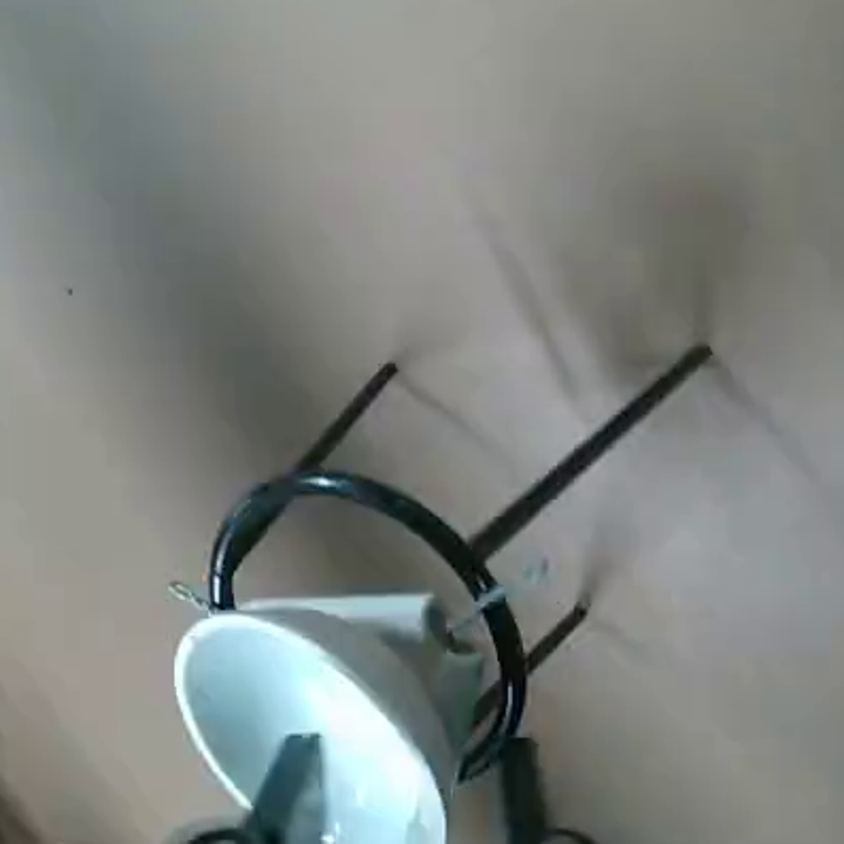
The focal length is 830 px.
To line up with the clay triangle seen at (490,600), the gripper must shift right.
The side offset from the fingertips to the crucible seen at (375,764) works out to 0.8 cm left.
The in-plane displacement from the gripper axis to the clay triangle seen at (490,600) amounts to 1.5 cm right and 3.0 cm up.
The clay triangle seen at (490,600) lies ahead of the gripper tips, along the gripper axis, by 1.4 cm.
